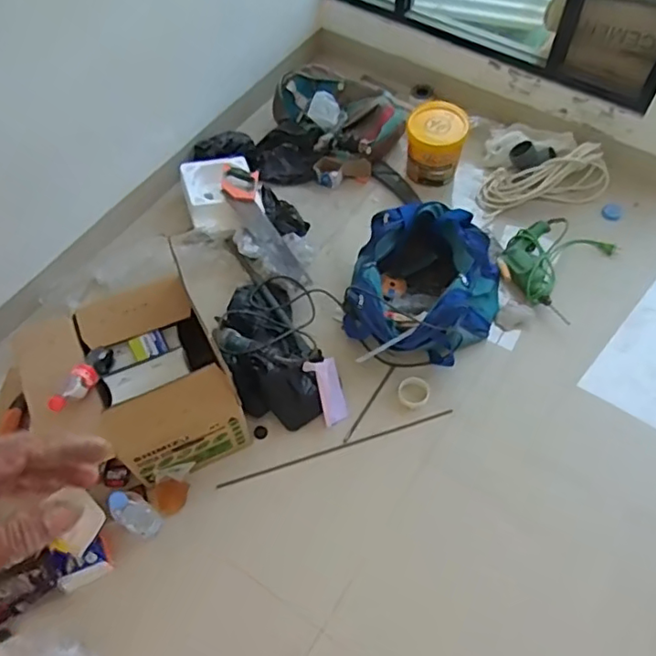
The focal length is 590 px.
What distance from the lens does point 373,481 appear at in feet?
4.537

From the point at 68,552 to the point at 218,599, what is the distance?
1.120ft

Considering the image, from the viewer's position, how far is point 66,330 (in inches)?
53.78

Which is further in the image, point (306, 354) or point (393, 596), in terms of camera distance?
point (306, 354)

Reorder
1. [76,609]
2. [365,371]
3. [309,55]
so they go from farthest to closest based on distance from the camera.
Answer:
[309,55] > [365,371] > [76,609]

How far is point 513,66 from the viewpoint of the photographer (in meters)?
1.841

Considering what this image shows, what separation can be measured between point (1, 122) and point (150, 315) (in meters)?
0.835

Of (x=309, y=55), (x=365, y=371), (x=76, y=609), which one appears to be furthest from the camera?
(x=309, y=55)

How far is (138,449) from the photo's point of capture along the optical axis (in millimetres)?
1229

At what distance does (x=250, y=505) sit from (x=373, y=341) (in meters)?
0.497

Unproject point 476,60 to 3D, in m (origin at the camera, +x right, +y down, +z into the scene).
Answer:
(0.484, -0.871, 1.912)

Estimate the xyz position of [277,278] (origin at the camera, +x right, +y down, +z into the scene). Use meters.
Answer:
(-0.140, -0.138, 1.622)

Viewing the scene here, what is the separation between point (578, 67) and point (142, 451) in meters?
1.643

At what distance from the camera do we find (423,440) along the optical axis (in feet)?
4.767

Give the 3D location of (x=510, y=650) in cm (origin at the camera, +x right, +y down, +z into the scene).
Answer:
(40.0, 70.9, 128.9)

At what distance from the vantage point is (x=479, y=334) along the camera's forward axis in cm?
156.3

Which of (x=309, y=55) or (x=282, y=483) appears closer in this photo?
(x=282, y=483)

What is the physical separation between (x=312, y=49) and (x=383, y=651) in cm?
189.8

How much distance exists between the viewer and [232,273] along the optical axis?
1.680m

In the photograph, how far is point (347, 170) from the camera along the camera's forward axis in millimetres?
1851

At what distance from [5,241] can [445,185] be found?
1.471 meters

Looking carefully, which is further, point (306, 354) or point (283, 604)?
point (306, 354)

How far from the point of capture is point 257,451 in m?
1.443
